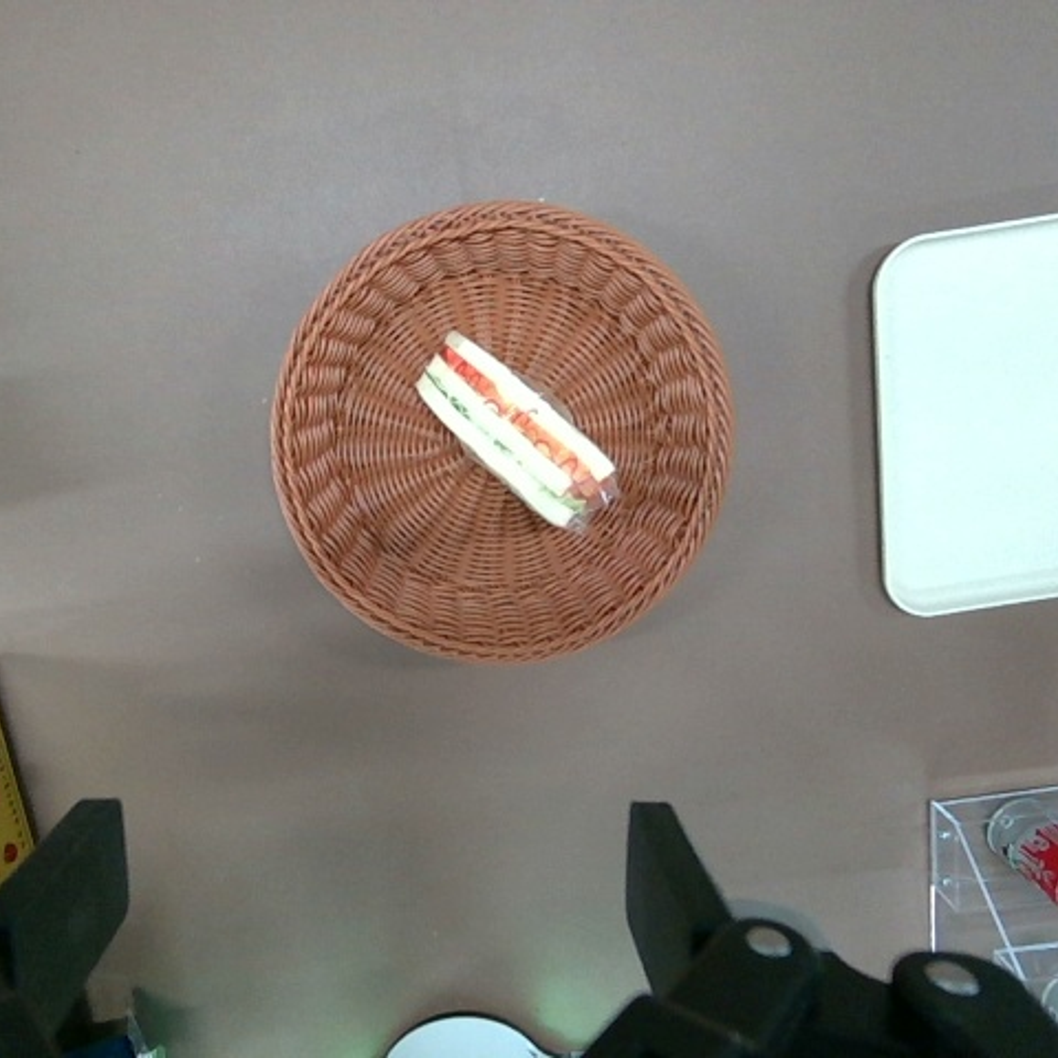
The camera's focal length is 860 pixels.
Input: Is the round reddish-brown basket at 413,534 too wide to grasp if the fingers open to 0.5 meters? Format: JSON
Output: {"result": false}
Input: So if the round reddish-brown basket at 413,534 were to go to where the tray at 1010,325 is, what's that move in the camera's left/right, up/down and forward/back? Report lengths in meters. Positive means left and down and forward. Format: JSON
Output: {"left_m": -0.405, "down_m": -0.142, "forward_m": -0.025}
